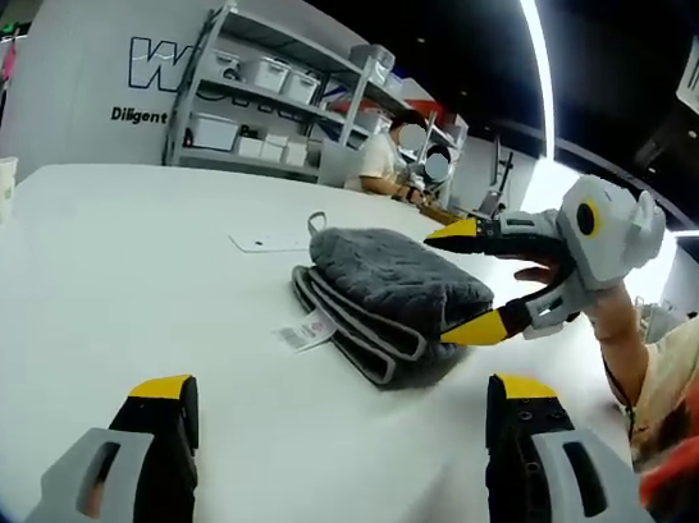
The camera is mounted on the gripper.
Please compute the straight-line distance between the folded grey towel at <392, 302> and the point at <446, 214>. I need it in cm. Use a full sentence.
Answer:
As the crow flies, the folded grey towel at <392, 302> to the point at <446, 214> is 129.6 centimetres.
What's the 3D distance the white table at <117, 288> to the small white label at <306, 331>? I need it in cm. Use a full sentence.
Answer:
The 3D distance between the white table at <117, 288> and the small white label at <306, 331> comes to 17.7 centimetres.
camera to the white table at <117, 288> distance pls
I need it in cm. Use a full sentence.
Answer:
The distance between the lens and the white table at <117, 288> is 17.0 centimetres.
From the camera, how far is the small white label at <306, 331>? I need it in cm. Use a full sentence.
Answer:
The z-distance from the camera to the small white label at <306, 331> is 22.4 centimetres.
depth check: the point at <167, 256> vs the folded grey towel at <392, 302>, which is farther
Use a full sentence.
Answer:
Depth comparison of the point at <167, 256> and the folded grey towel at <392, 302>: the farther is the point at <167, 256>.
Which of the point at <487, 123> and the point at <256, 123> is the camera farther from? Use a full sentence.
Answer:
Of the point at <487, 123> and the point at <256, 123>, the more remote from the camera is the point at <487, 123>.
